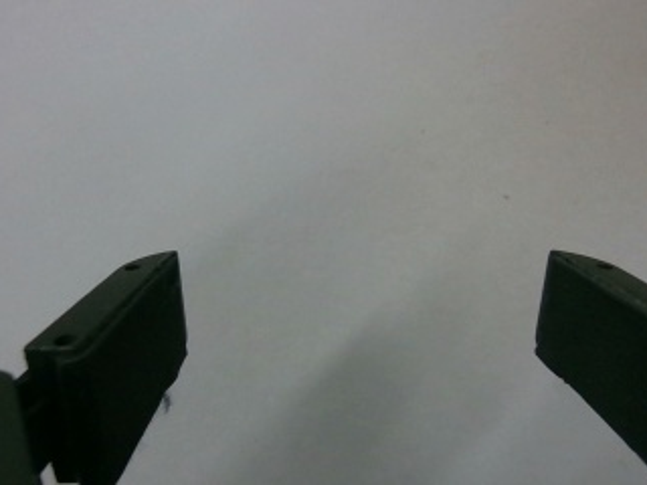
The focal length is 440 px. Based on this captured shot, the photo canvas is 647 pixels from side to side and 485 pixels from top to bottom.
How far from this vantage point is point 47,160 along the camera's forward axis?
21.3 cm

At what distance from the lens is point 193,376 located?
15.7cm

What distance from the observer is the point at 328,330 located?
158 millimetres

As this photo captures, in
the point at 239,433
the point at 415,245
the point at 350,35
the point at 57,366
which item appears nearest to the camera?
the point at 57,366

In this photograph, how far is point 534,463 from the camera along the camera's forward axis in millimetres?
132

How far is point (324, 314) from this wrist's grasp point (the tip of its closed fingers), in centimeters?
5.2

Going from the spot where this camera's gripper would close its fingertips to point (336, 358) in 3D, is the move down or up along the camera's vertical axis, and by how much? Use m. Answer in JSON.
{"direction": "down", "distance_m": 0.033}

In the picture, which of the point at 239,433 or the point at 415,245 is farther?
the point at 415,245

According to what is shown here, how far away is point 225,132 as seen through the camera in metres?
0.206

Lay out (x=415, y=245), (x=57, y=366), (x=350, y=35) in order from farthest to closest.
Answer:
(x=350, y=35), (x=415, y=245), (x=57, y=366)

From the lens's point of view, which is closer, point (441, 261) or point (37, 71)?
point (441, 261)

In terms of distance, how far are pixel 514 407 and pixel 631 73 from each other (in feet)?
0.520

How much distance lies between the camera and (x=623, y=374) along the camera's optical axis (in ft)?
0.252

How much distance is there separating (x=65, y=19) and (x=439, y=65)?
0.743ft

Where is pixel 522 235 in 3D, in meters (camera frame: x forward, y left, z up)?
(0.164, -0.075, 0.003)

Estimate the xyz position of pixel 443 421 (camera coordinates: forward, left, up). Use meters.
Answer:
(0.140, -0.039, -0.058)

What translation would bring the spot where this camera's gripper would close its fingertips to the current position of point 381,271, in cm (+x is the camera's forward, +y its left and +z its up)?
(5.2, -1.1, -0.3)

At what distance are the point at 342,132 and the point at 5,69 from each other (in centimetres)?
20.4

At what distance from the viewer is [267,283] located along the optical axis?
0.553ft

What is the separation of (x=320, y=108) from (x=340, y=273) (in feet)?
0.279

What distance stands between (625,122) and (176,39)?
8.92 inches

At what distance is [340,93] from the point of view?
20.9cm

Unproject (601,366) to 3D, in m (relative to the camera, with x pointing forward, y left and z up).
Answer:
(0.081, -0.052, -0.023)

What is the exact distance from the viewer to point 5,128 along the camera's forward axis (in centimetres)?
22.8

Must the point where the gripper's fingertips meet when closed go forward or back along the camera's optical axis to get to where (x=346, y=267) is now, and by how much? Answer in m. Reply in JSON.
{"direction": "forward", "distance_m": 0.054}

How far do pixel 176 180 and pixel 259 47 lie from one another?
0.089 meters

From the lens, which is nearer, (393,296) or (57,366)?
(57,366)
